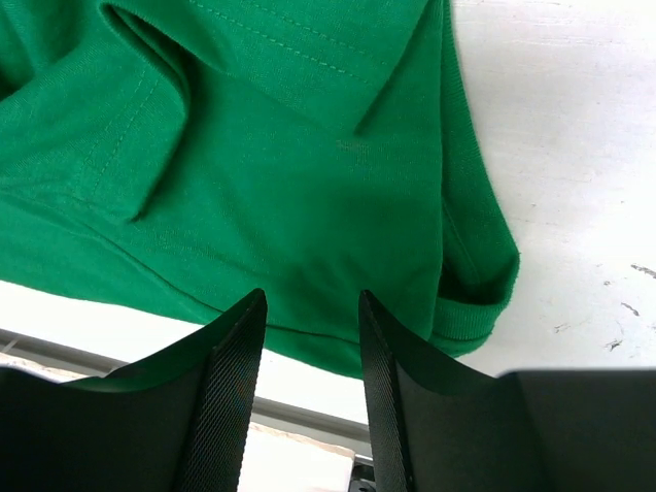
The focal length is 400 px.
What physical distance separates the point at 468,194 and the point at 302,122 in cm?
5.8

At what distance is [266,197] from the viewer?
147 mm

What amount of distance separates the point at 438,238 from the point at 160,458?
0.336ft

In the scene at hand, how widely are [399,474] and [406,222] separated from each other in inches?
3.26

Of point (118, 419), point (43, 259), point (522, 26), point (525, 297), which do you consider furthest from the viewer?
point (43, 259)

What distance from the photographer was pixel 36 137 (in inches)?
5.19

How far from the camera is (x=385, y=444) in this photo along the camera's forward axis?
3.21 inches

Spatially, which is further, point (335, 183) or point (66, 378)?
point (66, 378)

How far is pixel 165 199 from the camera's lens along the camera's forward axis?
0.154 metres

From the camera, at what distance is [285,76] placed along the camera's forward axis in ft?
0.363

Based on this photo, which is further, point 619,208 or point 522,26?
point 619,208

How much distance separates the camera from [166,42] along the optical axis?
0.110 metres

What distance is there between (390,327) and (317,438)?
188 mm

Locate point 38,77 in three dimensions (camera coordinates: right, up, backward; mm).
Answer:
(-90, 52, -125)

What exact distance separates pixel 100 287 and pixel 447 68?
18.3 cm

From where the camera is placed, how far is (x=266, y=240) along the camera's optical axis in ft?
0.513

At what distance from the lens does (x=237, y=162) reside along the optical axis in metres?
0.142

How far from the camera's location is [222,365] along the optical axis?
0.288 feet

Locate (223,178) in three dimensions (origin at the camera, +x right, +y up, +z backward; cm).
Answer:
(-3.8, 2.4, -14.6)

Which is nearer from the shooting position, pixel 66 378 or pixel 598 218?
pixel 598 218

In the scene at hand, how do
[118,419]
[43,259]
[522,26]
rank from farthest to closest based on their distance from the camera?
[43,259], [522,26], [118,419]

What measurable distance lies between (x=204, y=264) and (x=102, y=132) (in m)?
0.062

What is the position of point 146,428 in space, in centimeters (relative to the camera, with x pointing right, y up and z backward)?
(-2.4, -2.4, -5.2)
